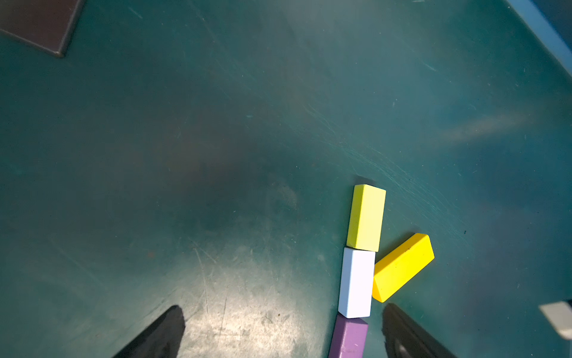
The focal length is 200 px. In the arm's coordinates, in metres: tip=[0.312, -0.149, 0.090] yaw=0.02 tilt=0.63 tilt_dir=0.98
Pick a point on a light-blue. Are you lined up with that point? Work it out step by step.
Light-blue: pixel (356, 282)
Spot straight below the gripper: (247, 258)
Error right in the image ≈ 0.101 m
Error up in the image ≈ -0.028 m
Image right, in the arm's axes = (cos(yaw), sin(yaw)) = (cos(0.02), sin(0.02)) = (1.000, 0.020)
Image up, in the arm's axes = (-sin(yaw), cos(yaw)) = (-0.020, 1.000)
Move = error right * image right + error up * image up = 0.101 * (1.000, 0.020) + (-0.028) * (-0.020, 1.000) = (0.102, -0.026) m
Goal = tip + move = (0.312, -0.149) + (0.102, -0.026) = (0.414, -0.175) m
Distance to move = sqrt(0.102^2 + (-0.026)^2) = 0.105 m
Lined up (within 0.02 m)? 0.105 >= 0.02, so no
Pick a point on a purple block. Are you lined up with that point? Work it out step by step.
Purple block: pixel (347, 337)
Spot straight below the gripper: (247, 258)
Error right in the image ≈ 0.091 m
Error up in the image ≈ -0.074 m
Image right, in the arm's axes = (cos(yaw), sin(yaw)) = (cos(0.02), sin(0.02)) = (1.000, 0.020)
Image up, in the arm's axes = (-sin(yaw), cos(yaw)) = (-0.020, 1.000)
Move = error right * image right + error up * image up = 0.091 * (1.000, 0.020) + (-0.074) * (-0.020, 1.000) = (0.092, -0.072) m
Goal = tip + move = (0.312, -0.149) + (0.092, -0.072) = (0.404, -0.221) m
Distance to move = sqrt(0.092^2 + (-0.072)^2) = 0.117 m
Lined up (within 0.02 m)? 0.117 >= 0.02, so no
